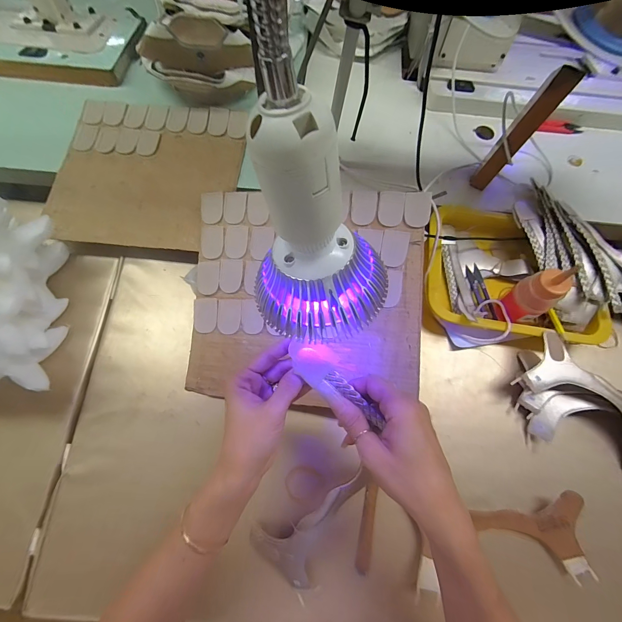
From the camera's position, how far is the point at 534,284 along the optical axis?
381 millimetres

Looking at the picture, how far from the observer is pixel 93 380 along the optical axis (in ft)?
1.39

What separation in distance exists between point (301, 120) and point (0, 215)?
463 millimetres

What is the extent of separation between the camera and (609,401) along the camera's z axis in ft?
1.27

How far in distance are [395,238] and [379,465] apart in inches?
10.69

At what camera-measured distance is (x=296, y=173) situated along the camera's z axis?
12.2 centimetres

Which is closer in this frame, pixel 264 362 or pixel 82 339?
pixel 264 362

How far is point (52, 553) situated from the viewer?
354 millimetres

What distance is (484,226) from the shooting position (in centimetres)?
49.4

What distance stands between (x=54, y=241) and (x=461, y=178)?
0.64 meters

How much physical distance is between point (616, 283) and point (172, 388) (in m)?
0.63

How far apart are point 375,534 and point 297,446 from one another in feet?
0.44

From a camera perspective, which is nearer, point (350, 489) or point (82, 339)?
point (350, 489)

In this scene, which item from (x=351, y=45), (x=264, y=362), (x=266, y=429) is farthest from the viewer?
(x=351, y=45)

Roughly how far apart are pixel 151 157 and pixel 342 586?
0.66m

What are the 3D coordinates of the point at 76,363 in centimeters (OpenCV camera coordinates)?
(-32.8, 7.3, 43.1)

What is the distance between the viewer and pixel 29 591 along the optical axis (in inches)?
13.49

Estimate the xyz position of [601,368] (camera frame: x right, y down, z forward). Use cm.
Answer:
(43.1, 8.6, 45.8)

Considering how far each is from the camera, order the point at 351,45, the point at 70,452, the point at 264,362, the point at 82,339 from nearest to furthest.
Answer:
the point at 264,362 → the point at 351,45 → the point at 70,452 → the point at 82,339

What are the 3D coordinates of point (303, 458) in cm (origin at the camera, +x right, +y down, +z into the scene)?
(-1.0, 19.0, 39.7)

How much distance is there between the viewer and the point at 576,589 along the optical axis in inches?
13.94

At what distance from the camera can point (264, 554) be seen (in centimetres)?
35.1
